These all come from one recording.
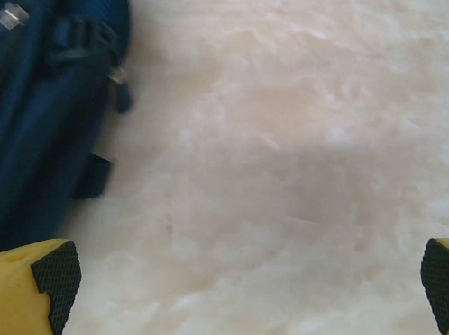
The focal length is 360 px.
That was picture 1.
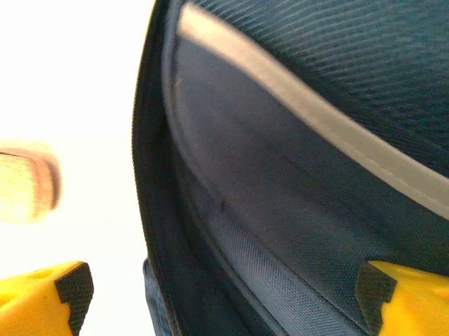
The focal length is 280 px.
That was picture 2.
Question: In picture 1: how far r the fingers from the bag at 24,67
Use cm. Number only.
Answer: 16.9

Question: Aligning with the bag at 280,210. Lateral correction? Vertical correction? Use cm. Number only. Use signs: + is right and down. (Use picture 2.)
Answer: 2.1, -1.4

